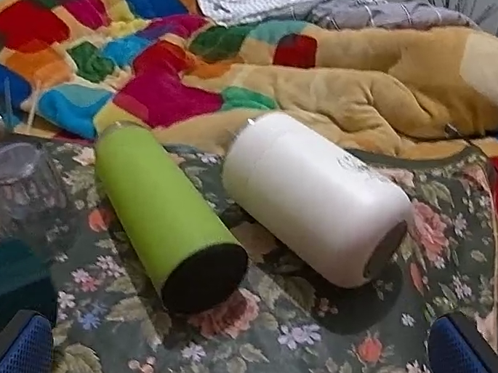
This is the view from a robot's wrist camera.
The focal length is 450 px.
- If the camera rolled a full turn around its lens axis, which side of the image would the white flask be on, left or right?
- Right.
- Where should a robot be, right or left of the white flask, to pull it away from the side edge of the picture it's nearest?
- Left.
